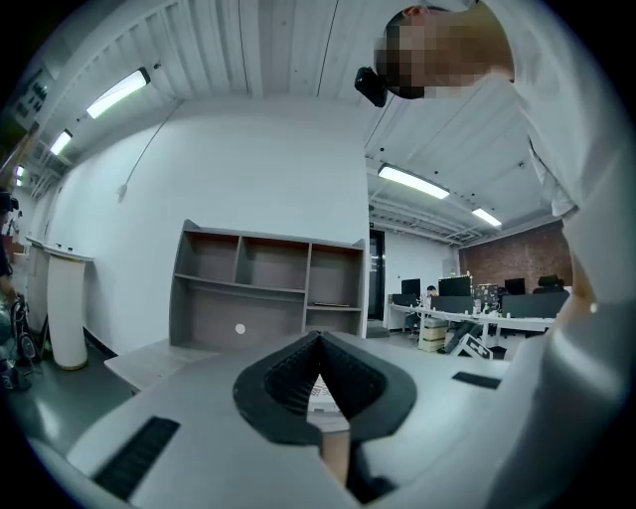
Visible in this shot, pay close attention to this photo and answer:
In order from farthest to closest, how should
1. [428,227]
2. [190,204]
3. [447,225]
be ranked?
[428,227] → [447,225] → [190,204]

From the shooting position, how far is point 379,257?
389.1 cm

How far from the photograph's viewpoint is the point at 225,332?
24.89 inches

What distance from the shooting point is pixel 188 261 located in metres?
0.614

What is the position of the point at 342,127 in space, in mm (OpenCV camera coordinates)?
(212, -1080, 1026)

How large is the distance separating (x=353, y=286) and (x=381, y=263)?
3.489 meters

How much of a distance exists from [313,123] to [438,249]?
16.825 feet

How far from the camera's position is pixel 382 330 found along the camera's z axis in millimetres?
3230

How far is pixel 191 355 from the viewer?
456mm

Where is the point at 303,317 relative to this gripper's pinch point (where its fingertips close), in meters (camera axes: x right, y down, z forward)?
(-0.063, 0.200, 0.475)

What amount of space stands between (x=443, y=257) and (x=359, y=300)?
5215 millimetres

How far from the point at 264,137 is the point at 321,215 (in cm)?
74.8

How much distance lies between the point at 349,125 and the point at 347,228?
3.296 feet

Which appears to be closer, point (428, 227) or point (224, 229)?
point (224, 229)

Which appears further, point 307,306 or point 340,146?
point 340,146

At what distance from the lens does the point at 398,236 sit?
12.953 ft

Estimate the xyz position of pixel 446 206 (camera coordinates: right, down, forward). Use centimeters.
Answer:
(281.4, -107.8, 257.0)

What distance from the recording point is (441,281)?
208.4cm

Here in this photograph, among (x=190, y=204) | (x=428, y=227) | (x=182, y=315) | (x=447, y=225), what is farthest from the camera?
(x=428, y=227)

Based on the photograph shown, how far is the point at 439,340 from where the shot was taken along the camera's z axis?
6.994 ft

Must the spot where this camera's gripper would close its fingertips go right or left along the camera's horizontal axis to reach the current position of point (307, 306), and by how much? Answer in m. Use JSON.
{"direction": "left", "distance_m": 0.047}

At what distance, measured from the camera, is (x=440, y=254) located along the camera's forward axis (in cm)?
406.6

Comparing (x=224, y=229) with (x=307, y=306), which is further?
(x=224, y=229)

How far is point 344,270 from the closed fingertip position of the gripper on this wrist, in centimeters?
68.8

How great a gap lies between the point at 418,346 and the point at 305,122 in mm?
3911

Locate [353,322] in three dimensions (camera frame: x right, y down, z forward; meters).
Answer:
(0.178, 0.330, 0.692)

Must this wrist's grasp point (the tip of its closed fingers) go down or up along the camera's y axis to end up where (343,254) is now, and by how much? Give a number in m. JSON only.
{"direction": "up", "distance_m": 0.058}
